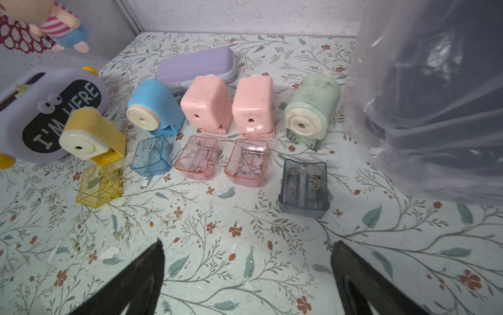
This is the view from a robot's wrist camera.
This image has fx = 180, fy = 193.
What is the remaining forward travel for the fingers to reach the yellow pencil sharpener at (91, 138)?
7.6 inches

Would you say the yellow pencil sharpener at (91, 138) is left or right of the gripper?
Left

